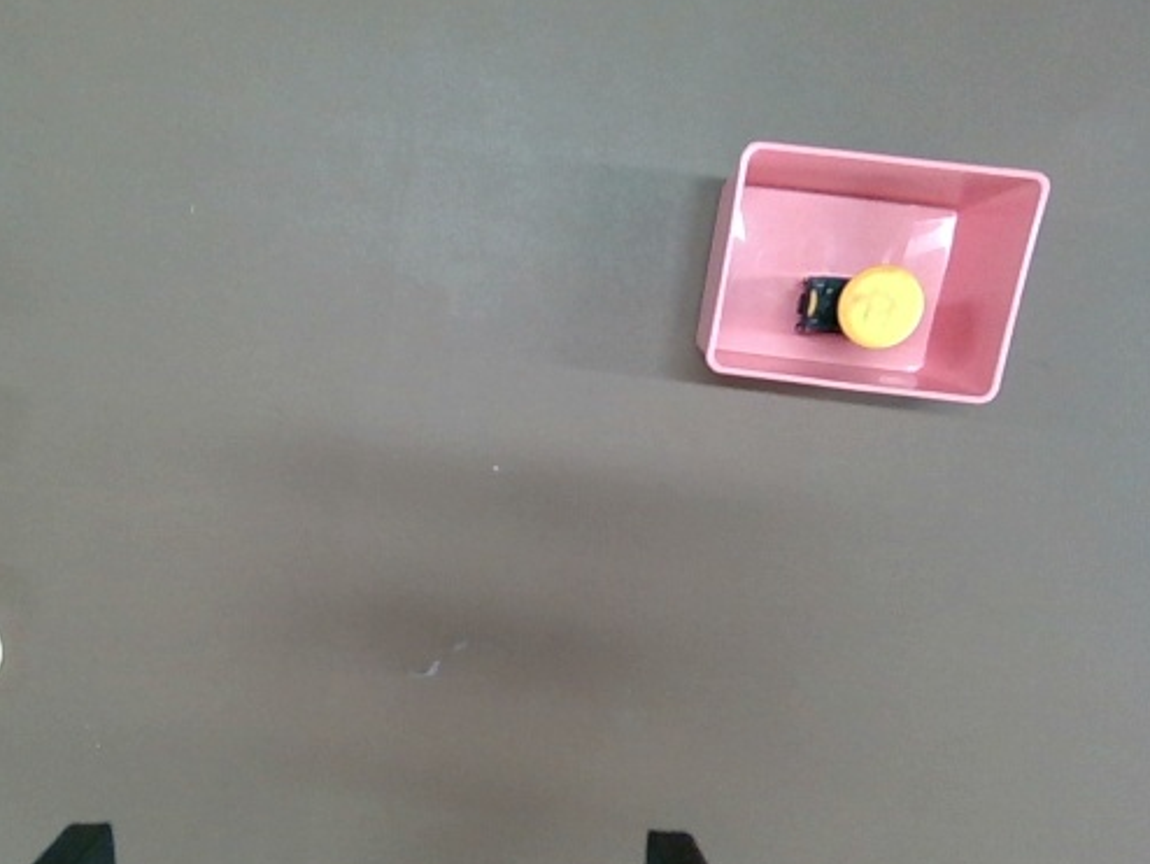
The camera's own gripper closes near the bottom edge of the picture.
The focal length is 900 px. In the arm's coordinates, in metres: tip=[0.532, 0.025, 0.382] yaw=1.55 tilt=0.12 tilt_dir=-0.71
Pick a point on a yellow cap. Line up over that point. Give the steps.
Yellow cap: at (878, 310)
Spot straight below the gripper: (472, 490)
Gap right in the picture ≈ 0.198 m
Gap up in the picture ≈ 0.101 m
Picture right, in the arm's axes = (cos(yaw), sin(yaw)) = (cos(1.55), sin(1.55)) = (0.021, 1.000)
Picture up, in the arm's axes = (-sin(yaw), cos(yaw)) = (-1.000, 0.021)
Move = gap right * picture right + gap up * picture up = 0.198 * (0.021, 1.000) + 0.101 * (-1.000, 0.021) = (-0.097, 0.200) m
Goal = tip + move = (0.532, 0.025) + (-0.097, 0.200) = (0.435, 0.225) m
Distance to move = sqrt((-0.097)^2 + 0.200^2) = 0.222 m
Lined up before the move (within 0.02 m)? 0.222 >= 0.02, so no
